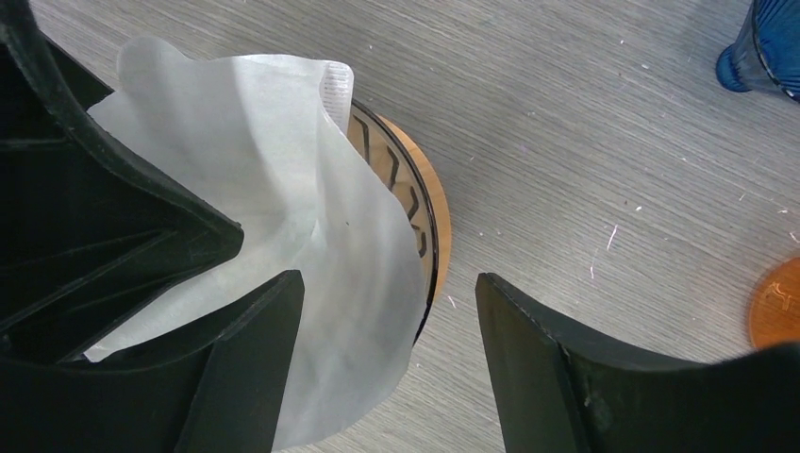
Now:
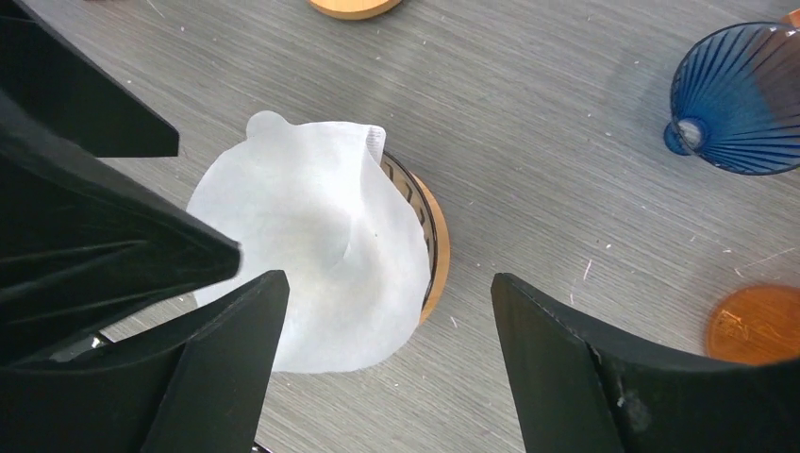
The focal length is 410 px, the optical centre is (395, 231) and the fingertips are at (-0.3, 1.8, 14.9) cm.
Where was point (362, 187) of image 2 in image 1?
[322, 160]
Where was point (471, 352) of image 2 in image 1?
[472, 336]
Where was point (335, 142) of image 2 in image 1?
[273, 89]
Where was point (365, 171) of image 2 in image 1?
[323, 135]
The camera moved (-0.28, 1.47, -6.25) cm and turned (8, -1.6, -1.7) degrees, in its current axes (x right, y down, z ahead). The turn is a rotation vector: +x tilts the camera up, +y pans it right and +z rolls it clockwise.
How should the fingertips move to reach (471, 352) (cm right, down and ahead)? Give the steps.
Same point in image 1: (472, 336)
Lens distortion: small
With the camera's turn undone = (472, 336) rotated by (-8, 1.6, 1.7) degrees = (484, 403)
Parallax in y = 403 - 352 = 51 px
Pixels from centre = 403 - 231 = 172 px
Depth = (focal length * move down - pixels from centre * move ahead) / parallax = (410 * 1.47 - 172 * (-6.25)) / 51 = (602.7 - (-1075)) / 51 = 1677.7 / 51 = 32.9 cm
Right of the camera = (x - centre x) * depth / focal length = (471 - 395) * 32.9 / 410 = 6.1 cm
Down from the camera = (y - centre y) * depth / focal length = (352 - 231) * 32.9 / 410 = 9.7 cm
Offset = (right, down, depth) - fingertips = (6.1, 9.7, 32.9) - (-0.3, 1.8, 14.9) = (6.4, 7.9, 18.0) cm
Would the fingertips close on that exact spot? no
